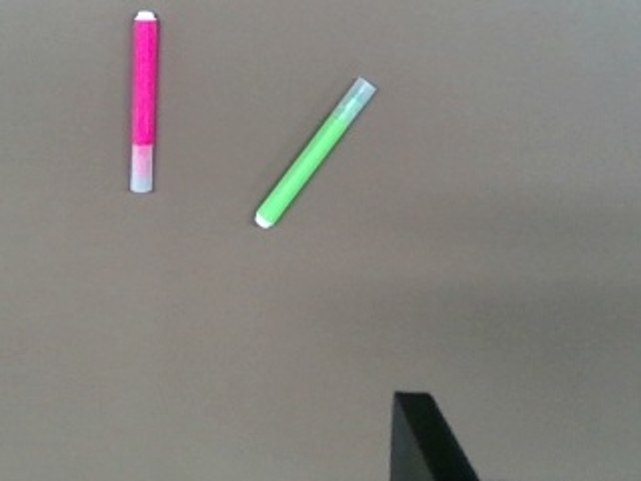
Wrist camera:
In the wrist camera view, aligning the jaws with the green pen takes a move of 0.097 m right and 0.015 m up.
